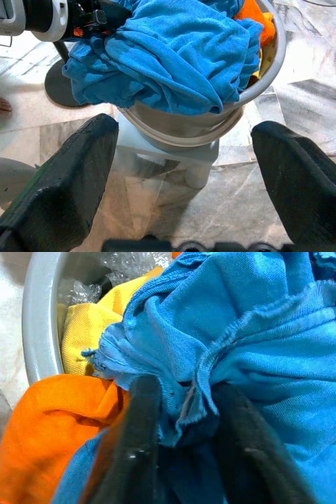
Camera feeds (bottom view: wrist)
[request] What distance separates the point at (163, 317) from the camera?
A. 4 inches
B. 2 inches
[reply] A
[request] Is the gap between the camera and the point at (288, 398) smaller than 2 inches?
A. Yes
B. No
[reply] B
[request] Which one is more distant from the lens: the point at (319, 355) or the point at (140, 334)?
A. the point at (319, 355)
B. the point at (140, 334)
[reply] B
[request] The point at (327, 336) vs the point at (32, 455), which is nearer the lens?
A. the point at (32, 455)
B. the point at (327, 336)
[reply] B
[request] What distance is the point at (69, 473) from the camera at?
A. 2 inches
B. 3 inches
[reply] B
